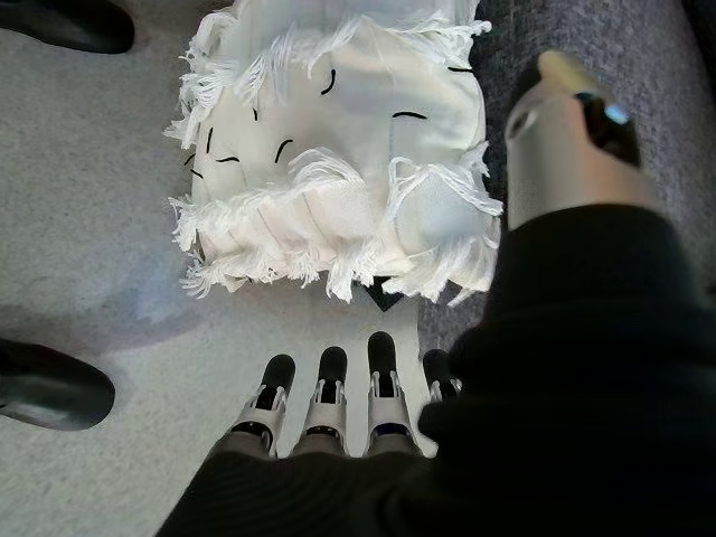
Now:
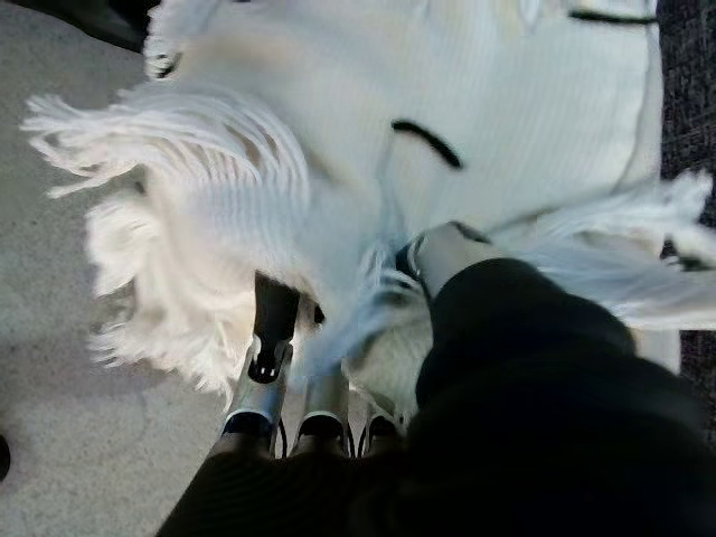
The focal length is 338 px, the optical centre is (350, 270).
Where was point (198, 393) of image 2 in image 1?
[230, 316]
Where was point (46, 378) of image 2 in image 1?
[120, 326]
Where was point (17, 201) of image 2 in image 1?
[45, 198]
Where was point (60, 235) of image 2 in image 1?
[90, 218]
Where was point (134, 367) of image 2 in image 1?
[180, 306]
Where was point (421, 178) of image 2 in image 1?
[375, 153]
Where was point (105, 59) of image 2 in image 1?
[69, 55]
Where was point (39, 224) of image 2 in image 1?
[70, 212]
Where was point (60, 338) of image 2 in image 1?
[119, 296]
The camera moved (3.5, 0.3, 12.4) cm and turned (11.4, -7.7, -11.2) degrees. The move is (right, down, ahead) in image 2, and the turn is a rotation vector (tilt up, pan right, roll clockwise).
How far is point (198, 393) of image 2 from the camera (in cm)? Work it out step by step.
Same point in image 1: (230, 316)
Lens distortion: small
Without the rotation = (230, 316) rotated by (-11.4, 7.7, 11.2) degrees = (262, 363)
Disparity in x = 262 - 198 = 64 px
Pixels from centre = 262 - 350 = -88 px
Depth = (focal length * move right - pixels from centre * move ahead) / disparity = (338 * 3.5 - (-88) * 12.4) / 64 = (1183 - (-1091.2)) / 64 = 2274.2 / 64 = 35.5 cm
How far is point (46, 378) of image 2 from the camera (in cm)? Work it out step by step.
Same point in image 1: (120, 326)
Lens distortion: small
Without the rotation = (120, 326) rotated by (-11.4, 7.7, 11.2) degrees = (161, 350)
Disparity in x = 161 - 46 = 115 px
Pixels from centre = 161 - 350 = -189 px
Depth = (focal length * move right - pixels from centre * move ahead) / disparity = (338 * 3.5 - (-189) * 12.4) / 115 = (1183 - (-2343.6)) / 115 = 3526.6 / 115 = 30.7 cm
